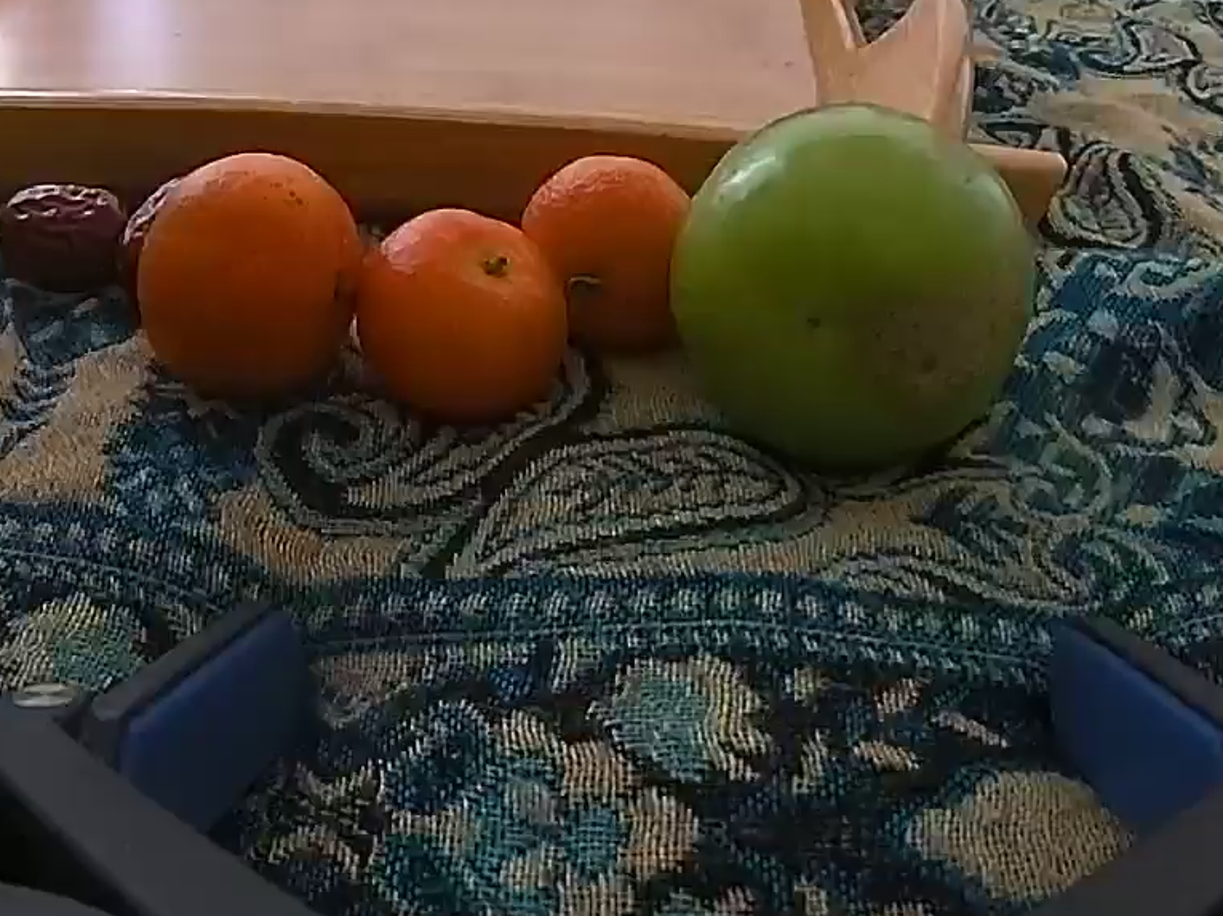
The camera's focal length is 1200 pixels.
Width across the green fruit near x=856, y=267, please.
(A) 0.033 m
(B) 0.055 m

(B)

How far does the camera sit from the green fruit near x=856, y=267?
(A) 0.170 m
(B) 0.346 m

(A)

